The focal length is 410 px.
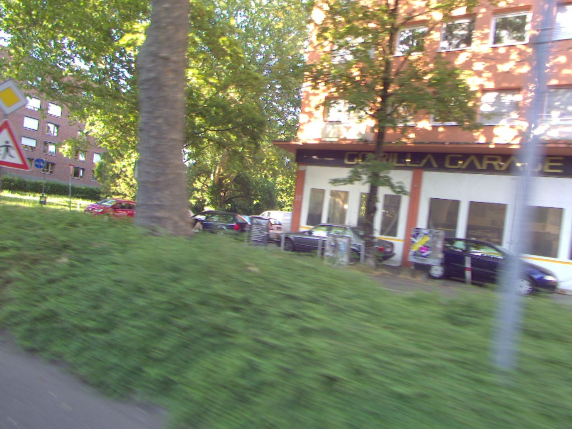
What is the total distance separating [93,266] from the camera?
494 cm

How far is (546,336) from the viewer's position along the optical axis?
383 cm

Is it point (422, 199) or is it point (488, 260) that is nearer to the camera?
point (488, 260)

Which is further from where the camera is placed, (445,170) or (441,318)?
(445,170)

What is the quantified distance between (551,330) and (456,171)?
1234 cm

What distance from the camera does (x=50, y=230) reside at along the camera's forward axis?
576 centimetres

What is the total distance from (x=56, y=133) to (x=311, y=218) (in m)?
64.7

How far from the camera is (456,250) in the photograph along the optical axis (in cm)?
1304

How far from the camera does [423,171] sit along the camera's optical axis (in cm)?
1611

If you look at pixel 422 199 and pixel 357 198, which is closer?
pixel 422 199

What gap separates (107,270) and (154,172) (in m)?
2.18

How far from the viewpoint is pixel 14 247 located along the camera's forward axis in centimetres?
546

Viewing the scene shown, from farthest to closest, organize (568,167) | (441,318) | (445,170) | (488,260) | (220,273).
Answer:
1. (445,170)
2. (568,167)
3. (488,260)
4. (441,318)
5. (220,273)

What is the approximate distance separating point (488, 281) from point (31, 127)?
72090mm

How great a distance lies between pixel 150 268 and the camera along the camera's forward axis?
3.91 meters

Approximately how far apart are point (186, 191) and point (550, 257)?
12.8 meters

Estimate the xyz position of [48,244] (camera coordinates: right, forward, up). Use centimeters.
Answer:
(-304, 545, -38)

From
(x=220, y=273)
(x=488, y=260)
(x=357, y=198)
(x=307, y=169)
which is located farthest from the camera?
(x=307, y=169)

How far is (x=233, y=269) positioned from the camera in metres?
3.71

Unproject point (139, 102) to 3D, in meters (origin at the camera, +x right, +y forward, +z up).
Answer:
(-2.21, 6.42, 1.63)

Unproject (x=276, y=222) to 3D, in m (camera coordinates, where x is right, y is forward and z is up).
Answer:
(-0.55, 25.02, -0.49)

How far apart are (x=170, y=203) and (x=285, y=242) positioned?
403 inches

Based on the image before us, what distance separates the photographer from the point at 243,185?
169ft
